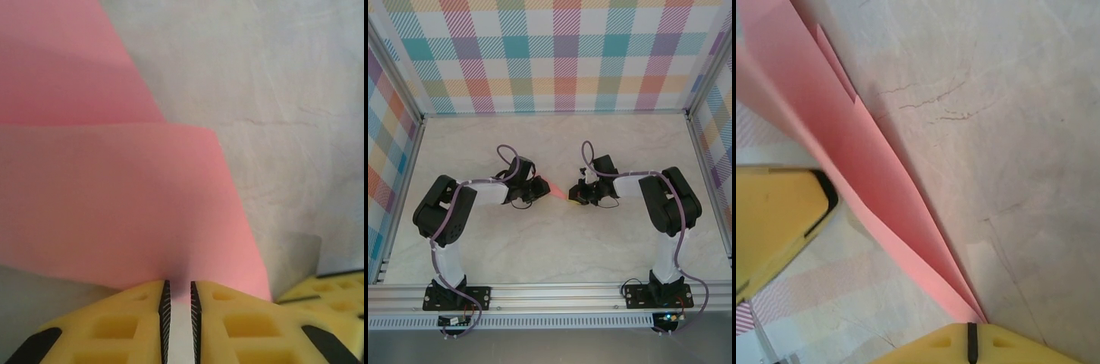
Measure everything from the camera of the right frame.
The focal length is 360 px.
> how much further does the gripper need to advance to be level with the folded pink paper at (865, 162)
about 42 mm
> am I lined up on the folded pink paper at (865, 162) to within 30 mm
no
